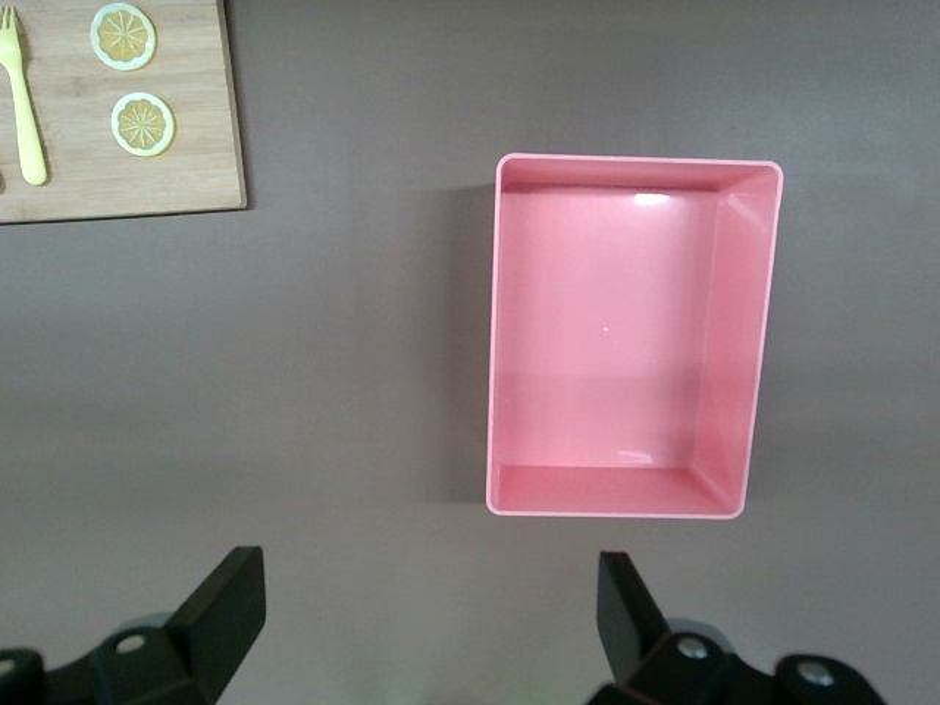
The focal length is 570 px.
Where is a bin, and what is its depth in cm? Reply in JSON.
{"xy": [514, 338], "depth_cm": 59.6}
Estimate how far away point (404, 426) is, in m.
0.613
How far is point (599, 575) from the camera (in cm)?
14.9
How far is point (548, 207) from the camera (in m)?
0.572
